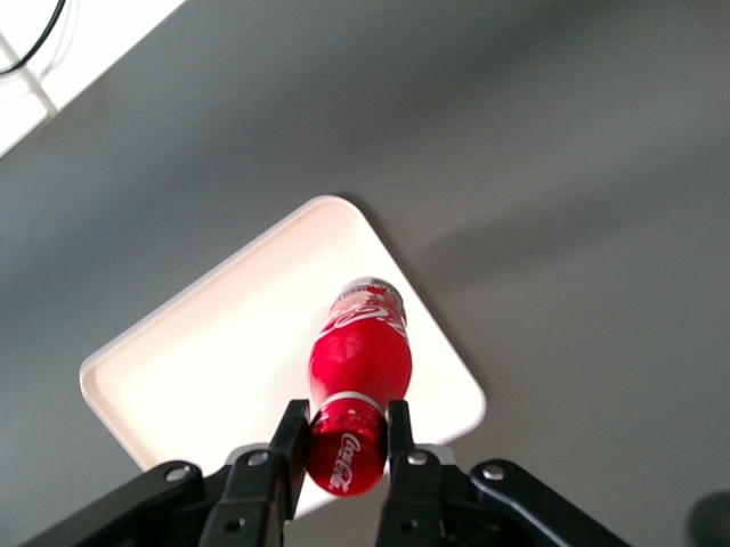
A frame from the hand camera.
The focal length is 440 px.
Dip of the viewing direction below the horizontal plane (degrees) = 75
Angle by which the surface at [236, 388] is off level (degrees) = 1
